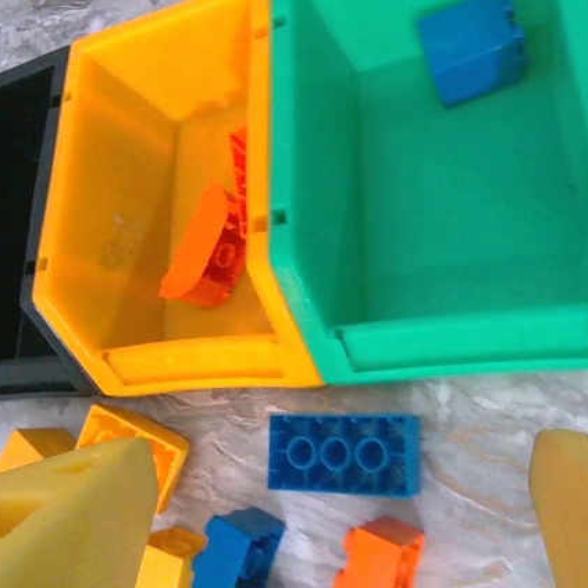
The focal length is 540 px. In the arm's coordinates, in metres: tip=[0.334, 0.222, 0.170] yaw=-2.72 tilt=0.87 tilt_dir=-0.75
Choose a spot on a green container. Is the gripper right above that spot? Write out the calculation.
Green container: pixel (474, 338)
Going straight down, the gripper lands at: (497, 451)
Error right in the image: about 0.003 m
Error up in the image: about 0.039 m
Image right, in the arm's axes = (cos(yaw), sin(yaw)) = (cos(-2.72), sin(-2.72)) = (-0.912, -0.409)
Image up, in the arm's axes = (-sin(yaw), cos(yaw)) = (0.409, -0.912)
Move = error right * image right + error up * image up = 0.003 * (-0.912, -0.409) + 0.039 * (0.409, -0.912) = (0.013, -0.037) m
Target = tip + move = (0.334, 0.222) + (0.013, -0.037) = (0.347, 0.185) m
Distance to move = sqrt(0.013^2 + (-0.037)^2) = 0.039 m
Lined up (within 0.02 m)? 0.039 >= 0.02, so no
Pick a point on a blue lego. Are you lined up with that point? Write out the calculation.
Blue lego: pixel (344, 452)
Going straight down, the gripper lands at: (497, 451)
Error right in the image: about -0.062 m
Error up in the image: about 0.001 m
Image right, in the arm's axes = (cos(yaw), sin(yaw)) = (cos(-2.72), sin(-2.72)) = (-0.912, -0.409)
Image up, in the arm's axes = (-sin(yaw), cos(yaw)) = (0.409, -0.912)
Move = error right * image right + error up * image up = -0.062 * (-0.912, -0.409) + 0.001 * (0.409, -0.912) = (0.057, 0.024) m
Target = tip + move = (0.334, 0.222) + (0.057, 0.024) = (0.391, 0.246) m
Distance to move = sqrt(0.057^2 + 0.024^2) = 0.062 m
Lined up (within 0.02 m)? 0.062 >= 0.02, so no
